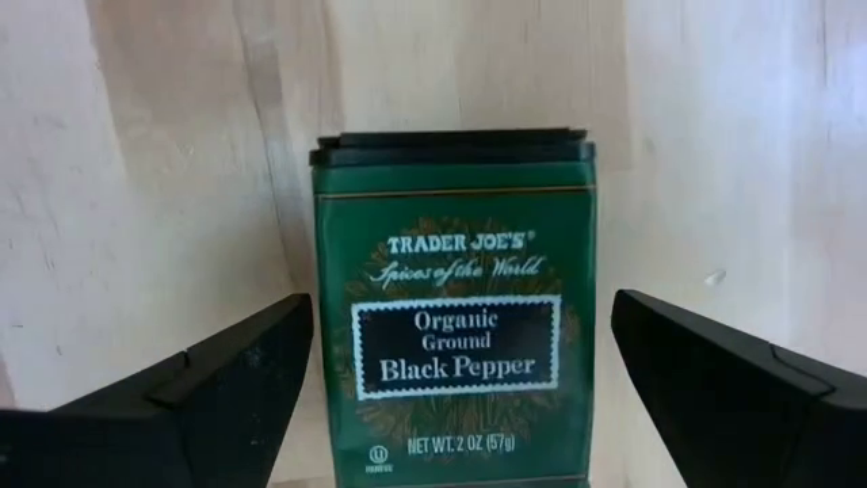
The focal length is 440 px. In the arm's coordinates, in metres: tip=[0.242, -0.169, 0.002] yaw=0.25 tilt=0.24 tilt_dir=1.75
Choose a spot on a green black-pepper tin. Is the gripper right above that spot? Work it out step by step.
Green black-pepper tin: at (454, 312)
Spot straight below the gripper: (474, 316)
Gap right in the image: about -0.007 m
Gap up in the image: about 0.007 m
Image right, in the arm's axes = (cos(yaw), sin(yaw)) = (cos(0.25), sin(0.25)) = (0.969, 0.247)
Image up, in the arm's axes = (-sin(yaw), cos(yaw)) = (-0.247, 0.969)
Move = gap right * image right + gap up * image up = -0.007 * (0.969, 0.247) + 0.007 * (-0.247, 0.969) = (-0.009, 0.005) m
New position = tip + move = (0.242, -0.169) + (-0.009, 0.005) = (0.233, -0.164) m
Distance to move = sqrt((-0.009)^2 + 0.005^2) = 0.010 m
Lined up (within 0.02 m)? 0.010 < 0.02, so yes
